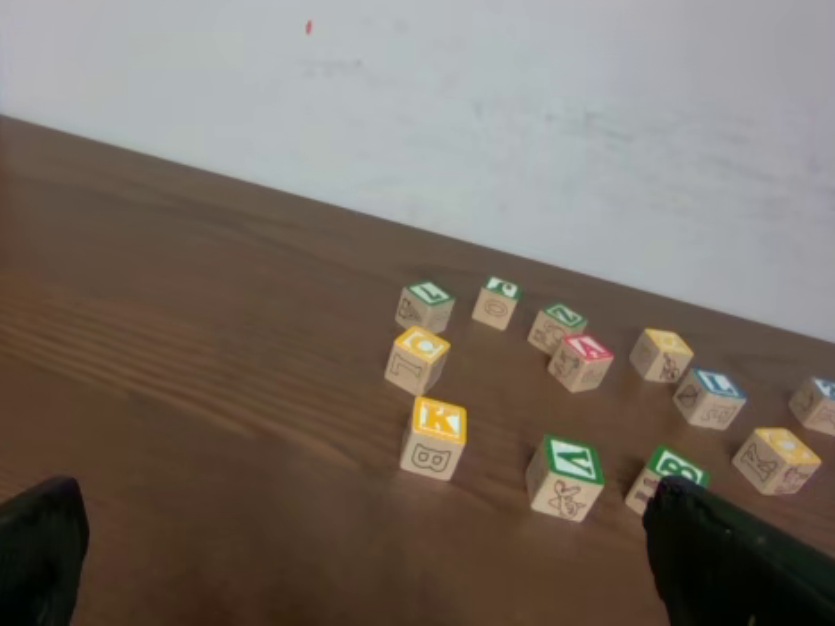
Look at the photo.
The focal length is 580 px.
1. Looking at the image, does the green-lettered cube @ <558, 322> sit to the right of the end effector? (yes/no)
Yes
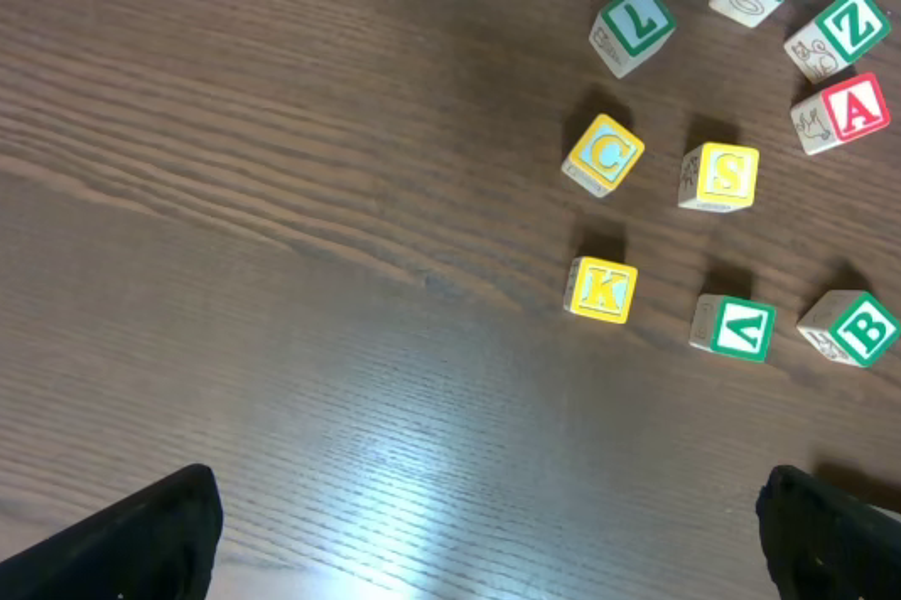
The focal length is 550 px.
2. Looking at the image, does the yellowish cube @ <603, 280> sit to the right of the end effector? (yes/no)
Yes
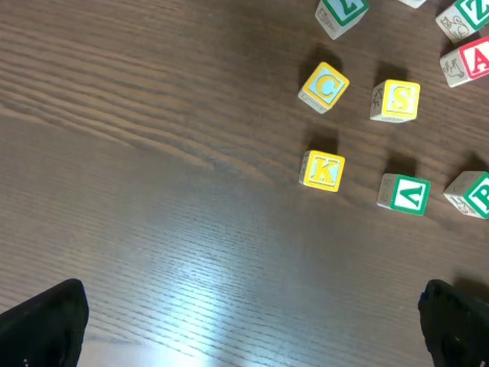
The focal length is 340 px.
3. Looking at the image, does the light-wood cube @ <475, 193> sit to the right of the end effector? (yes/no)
Yes
